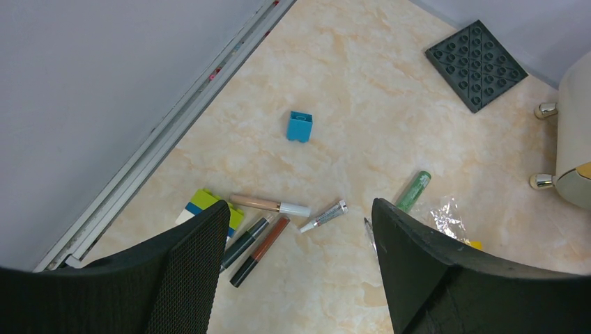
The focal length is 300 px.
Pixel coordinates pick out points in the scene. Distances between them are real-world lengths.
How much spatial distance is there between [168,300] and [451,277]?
73mm

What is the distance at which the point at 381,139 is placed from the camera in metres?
0.444

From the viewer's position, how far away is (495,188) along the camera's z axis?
446 millimetres

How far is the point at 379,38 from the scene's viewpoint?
494mm

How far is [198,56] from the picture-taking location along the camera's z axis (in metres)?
0.431

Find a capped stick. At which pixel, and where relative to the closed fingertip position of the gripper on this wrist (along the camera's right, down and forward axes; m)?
[268,203], offset (-0.041, 0.027, 0.238)

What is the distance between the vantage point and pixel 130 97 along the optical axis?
1.181 ft

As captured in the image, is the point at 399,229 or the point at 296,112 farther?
the point at 296,112

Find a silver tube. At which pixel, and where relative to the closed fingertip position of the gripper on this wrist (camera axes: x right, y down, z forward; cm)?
(324, 216), offset (3.1, 4.6, 24.6)

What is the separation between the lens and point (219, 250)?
5.10 inches

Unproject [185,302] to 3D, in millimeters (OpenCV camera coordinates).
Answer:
(-35, 41, 90)

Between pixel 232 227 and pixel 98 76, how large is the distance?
0.701 feet

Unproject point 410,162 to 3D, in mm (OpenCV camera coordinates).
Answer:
(162, -7, 441)

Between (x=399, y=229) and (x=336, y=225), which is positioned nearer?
(x=399, y=229)

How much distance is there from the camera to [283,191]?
405mm

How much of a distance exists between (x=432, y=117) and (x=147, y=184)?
0.421 meters

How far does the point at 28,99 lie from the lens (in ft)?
0.827

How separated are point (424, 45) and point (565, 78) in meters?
0.204

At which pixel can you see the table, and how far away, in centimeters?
(363, 83), 46.7 centimeters

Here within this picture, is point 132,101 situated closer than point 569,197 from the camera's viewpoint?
Yes
